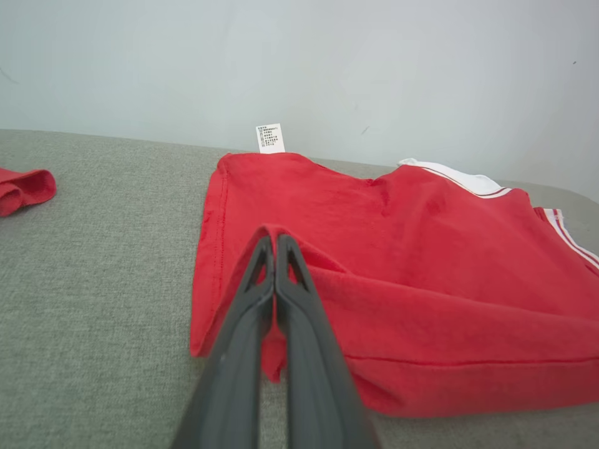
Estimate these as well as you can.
**Question:** Is point (578, 158) further away from the camera than point (144, 168)? Answer in JSON.
**Answer:** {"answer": true}

**Question:** Camera-to-point (77, 335) range in cm? Answer in JSON.
**Answer:** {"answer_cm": 13.8}

**Question:** Tell me how far into the scene point (175, 310) sits, measured from the camera. Use cm. Answer in JSON.
**Answer:** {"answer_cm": 16.2}

**Question:** Compare the depth of point (301, 370) and point (104, 199). Which is farther? Answer in JSON.
**Answer:** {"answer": "point (104, 199)"}

**Question:** At what distance from the camera does point (35, 120) appear in cm? Answer in JSON.
**Answer:** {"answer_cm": 39.2}

